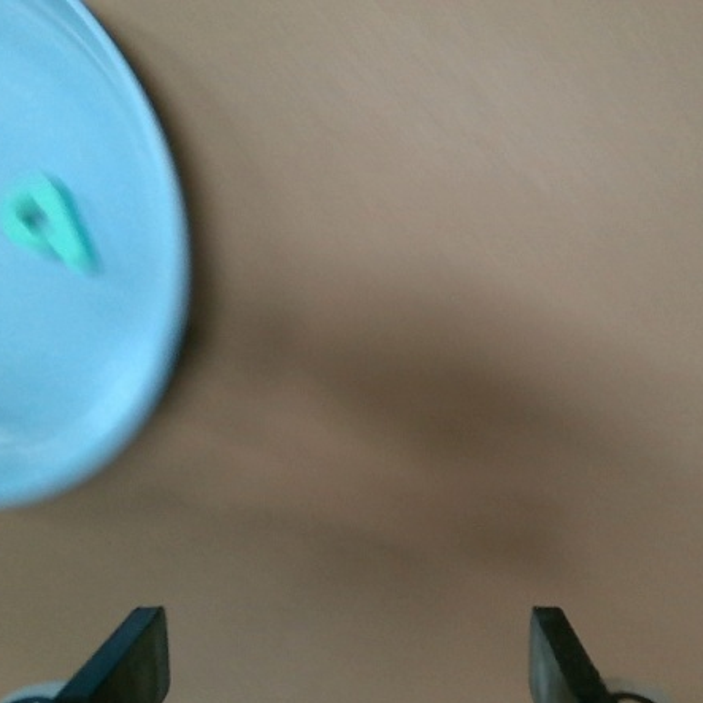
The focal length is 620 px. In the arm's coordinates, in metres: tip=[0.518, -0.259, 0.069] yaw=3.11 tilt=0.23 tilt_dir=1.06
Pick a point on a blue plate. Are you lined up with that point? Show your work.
Blue plate: at (32, 268)
Where the gripper would land: (383, 491)
Offset right in the picture ≈ -0.127 m
Offset up in the picture ≈ 0.086 m
Picture right, in the arm's axes = (cos(yaw), sin(yaw)) = (cos(3.11), sin(3.11)) = (-1.000, 0.032)
Picture up, in the arm's axes = (-sin(yaw), cos(yaw)) = (-0.032, -1.000)
Move = offset right · picture right + offset up · picture up = -0.127 · (-1.000, 0.032) + 0.086 · (-0.032, -1.000) = (0.124, -0.090) m
Goal = tip + move = (0.518, -0.259) + (0.124, -0.090) = (0.642, -0.349) m
Length of the move = √(0.124² + (-0.090)²) = 0.153 m
Lined up (within 0.02 m)? 0.153 ≥ 0.02, so no
